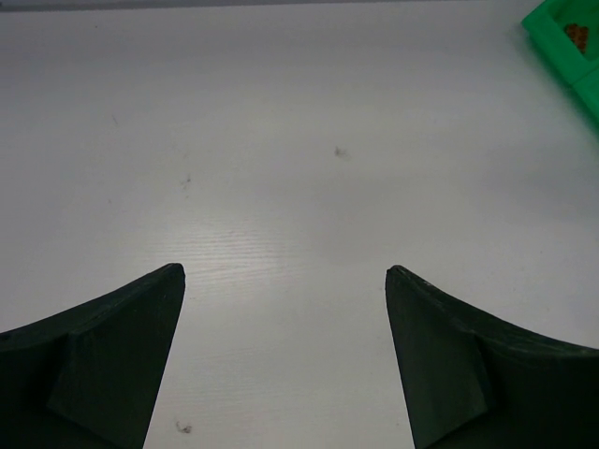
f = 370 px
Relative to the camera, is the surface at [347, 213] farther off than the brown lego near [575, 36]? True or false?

False.

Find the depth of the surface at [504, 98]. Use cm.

The z-distance from the camera to the surface at [504, 98] is 51.0 cm.

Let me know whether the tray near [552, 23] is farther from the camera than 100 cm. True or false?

False.

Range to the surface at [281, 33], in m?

The estimated depth of the surface at [281, 33] from the camera is 0.531 m.

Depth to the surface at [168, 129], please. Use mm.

The surface at [168, 129] appears at a camera distance of 470 mm.

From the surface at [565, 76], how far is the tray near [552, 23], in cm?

The distance from the surface at [565, 76] to the tray near [552, 23] is 7.5 cm.

